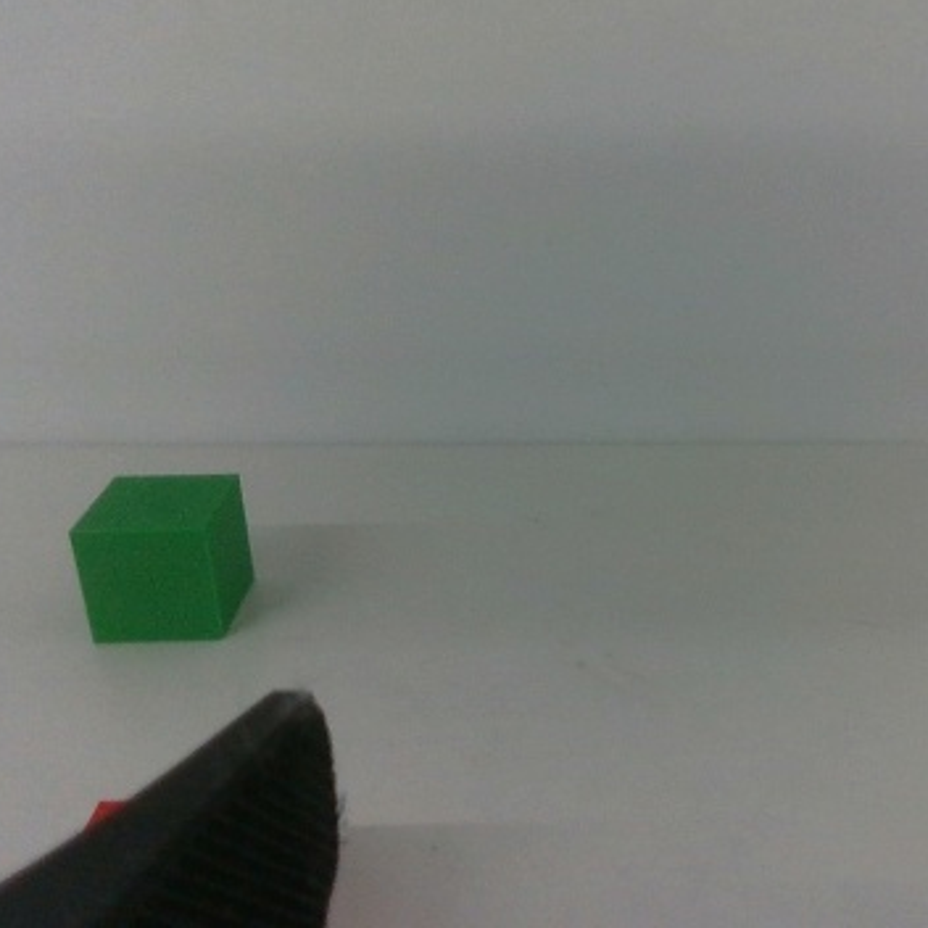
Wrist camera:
I'd like to know the width of the green cube.
A) 3.4 cm
B) 6.9 cm
C) 4.9 cm
D) 9.8 cm
B
Tell me the distance from the viewpoint to the green cube.
A) 30.8 cm
B) 46.4 cm
C) 69.8 cm
B
